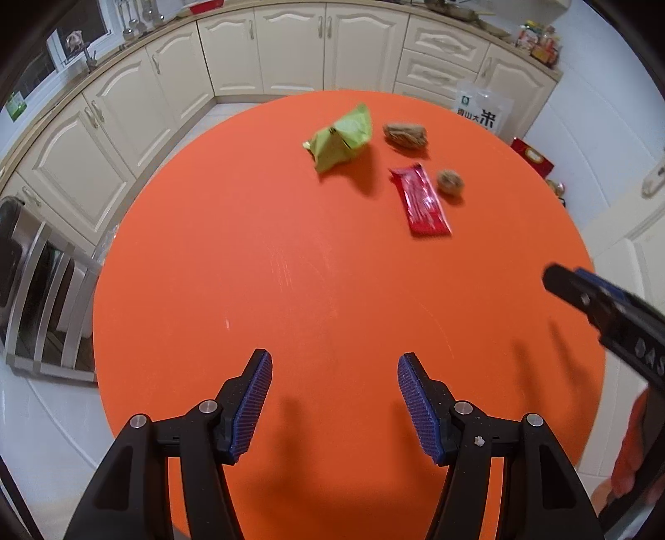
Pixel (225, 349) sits 0.174 metres from the camera.
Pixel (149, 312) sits 0.181 metres from the camera.
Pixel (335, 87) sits 1.170 metres from the camera.
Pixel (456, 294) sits 0.194 metres from the camera.
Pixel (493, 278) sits 0.201 metres from the camera.
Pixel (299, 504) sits 0.135 metres from the camera.
